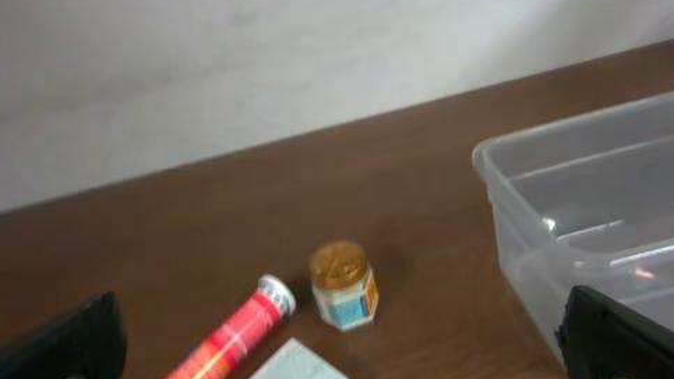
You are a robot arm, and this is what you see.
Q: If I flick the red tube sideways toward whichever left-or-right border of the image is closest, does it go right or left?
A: left
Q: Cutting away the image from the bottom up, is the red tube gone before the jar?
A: yes
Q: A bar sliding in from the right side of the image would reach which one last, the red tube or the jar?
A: the red tube
